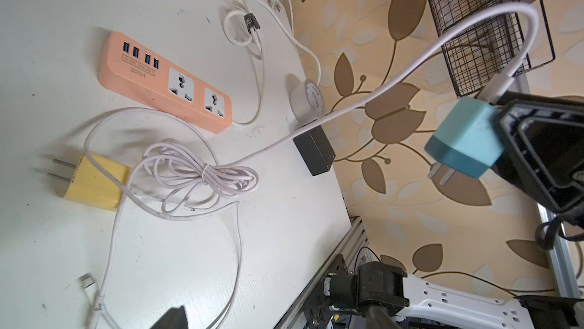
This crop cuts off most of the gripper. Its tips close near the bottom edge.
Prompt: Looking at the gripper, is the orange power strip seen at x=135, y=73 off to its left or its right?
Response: Left

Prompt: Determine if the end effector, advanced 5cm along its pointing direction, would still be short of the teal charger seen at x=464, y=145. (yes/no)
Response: Yes

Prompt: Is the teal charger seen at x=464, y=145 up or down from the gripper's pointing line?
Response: Up

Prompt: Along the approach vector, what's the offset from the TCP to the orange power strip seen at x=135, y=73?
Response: Roughly 0.21m

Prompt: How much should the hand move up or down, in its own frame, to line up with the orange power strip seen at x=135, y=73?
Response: Up: 0.08m

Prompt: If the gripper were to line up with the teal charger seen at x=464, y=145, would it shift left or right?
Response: Right

